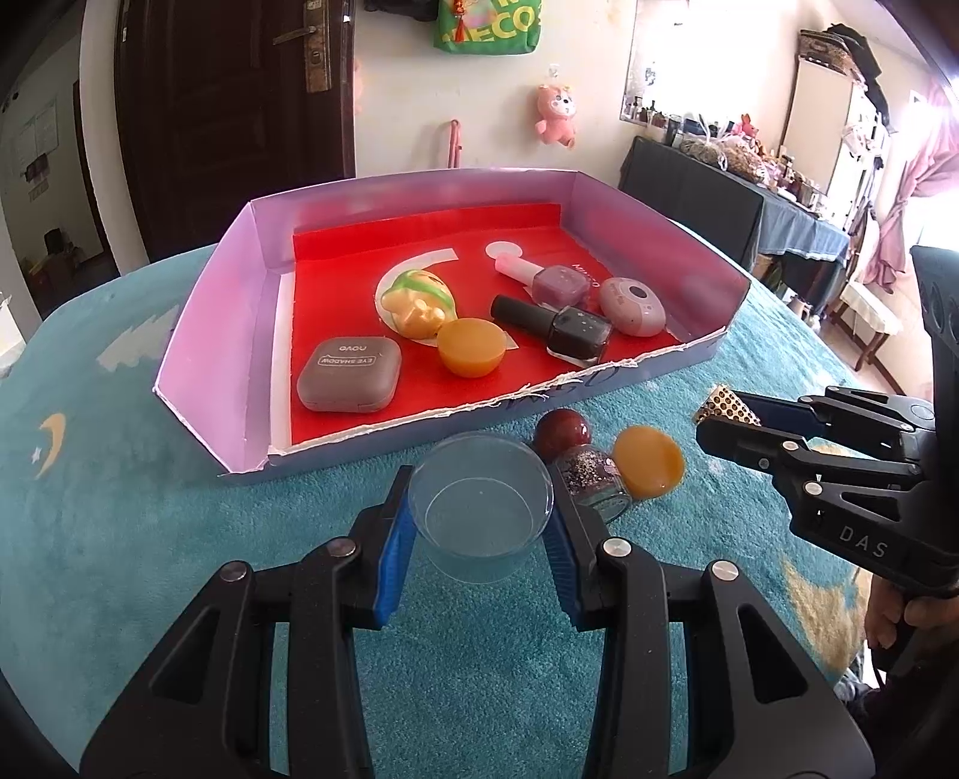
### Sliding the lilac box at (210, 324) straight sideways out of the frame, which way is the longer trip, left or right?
Right

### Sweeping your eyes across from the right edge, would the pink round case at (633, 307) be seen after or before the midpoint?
Before

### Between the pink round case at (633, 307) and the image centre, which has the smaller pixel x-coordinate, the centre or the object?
The centre

